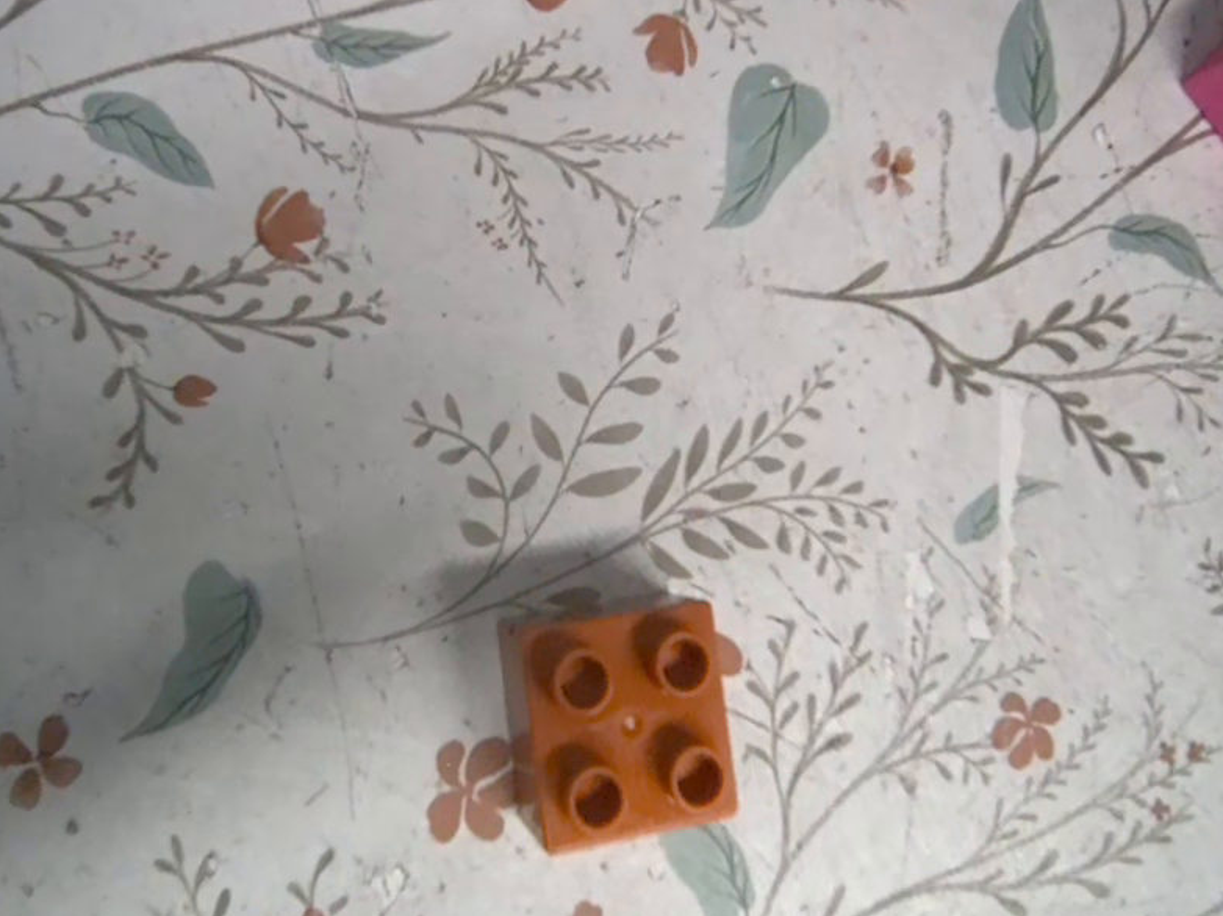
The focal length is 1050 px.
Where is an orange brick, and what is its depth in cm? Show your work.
Location: (621, 708)
Opposite edges: (530, 740), (727, 715)
Apparent size = √((727 − 530)² + (740 − 715)²) = 199 px
Physical size ≈ 3.1 cm
Distance from the camera = focal length × physical size / apparent size = 1050 × 3.1 / 199 = 16.4 cm
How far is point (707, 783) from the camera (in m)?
0.160
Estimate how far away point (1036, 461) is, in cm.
20.3
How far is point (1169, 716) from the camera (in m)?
0.203
